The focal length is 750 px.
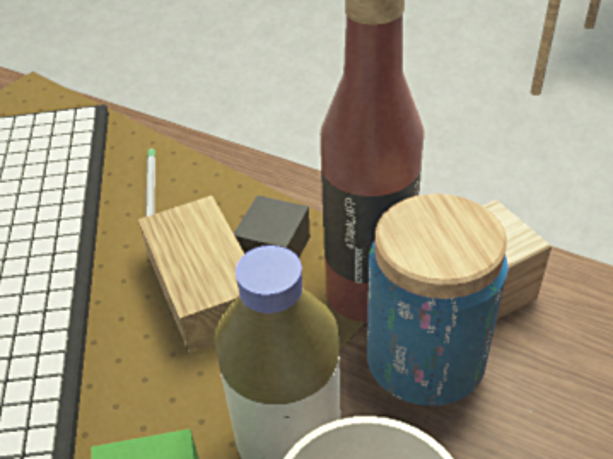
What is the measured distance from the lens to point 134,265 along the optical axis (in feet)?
1.86

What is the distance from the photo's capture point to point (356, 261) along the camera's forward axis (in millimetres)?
479

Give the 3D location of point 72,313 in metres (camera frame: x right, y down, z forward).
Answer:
(-0.164, 0.059, 0.517)

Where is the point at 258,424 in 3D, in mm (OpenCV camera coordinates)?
(-24, 100, 379)

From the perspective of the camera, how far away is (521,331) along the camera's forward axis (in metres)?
0.51

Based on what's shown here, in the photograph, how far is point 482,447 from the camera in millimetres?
447

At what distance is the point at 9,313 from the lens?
1.692 ft

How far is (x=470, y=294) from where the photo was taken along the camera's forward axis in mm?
402

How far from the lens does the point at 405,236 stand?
16.28 inches

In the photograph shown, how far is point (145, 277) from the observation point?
0.56 m
